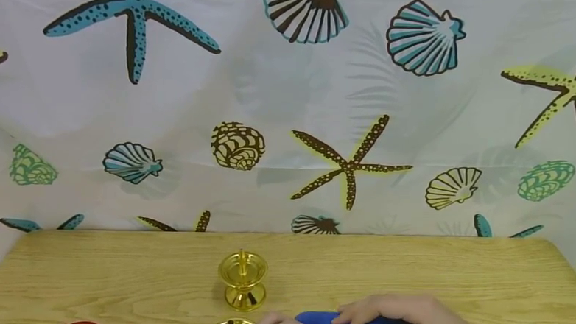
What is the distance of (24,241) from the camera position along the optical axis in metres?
0.723

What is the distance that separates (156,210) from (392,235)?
0.444 m

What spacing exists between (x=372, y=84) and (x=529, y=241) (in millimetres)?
497

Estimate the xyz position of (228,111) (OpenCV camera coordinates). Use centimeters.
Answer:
(-8.1, -7.7, 54.6)

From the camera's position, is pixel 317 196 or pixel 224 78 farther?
pixel 317 196

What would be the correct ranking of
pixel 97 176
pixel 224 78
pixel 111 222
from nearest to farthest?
pixel 224 78
pixel 97 176
pixel 111 222

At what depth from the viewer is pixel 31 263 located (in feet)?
2.204

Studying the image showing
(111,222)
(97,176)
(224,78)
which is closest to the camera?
(224,78)

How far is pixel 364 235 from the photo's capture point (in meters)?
0.735

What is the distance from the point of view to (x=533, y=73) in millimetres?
514

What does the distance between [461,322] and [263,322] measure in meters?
0.186

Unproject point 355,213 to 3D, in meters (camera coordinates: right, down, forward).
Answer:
(0.121, 0.104, 0.694)

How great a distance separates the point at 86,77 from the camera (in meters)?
0.518

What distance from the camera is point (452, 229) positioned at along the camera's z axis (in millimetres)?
732

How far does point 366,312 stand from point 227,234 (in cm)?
41.8

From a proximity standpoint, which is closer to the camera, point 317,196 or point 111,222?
point 317,196

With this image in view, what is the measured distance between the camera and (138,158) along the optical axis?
614 millimetres

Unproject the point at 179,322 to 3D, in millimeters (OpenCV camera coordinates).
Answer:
(-163, 267, 578)

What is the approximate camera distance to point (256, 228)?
2.426ft

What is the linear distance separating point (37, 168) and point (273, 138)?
0.401m

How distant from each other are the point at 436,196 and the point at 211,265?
413 mm

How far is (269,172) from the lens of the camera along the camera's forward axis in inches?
24.72
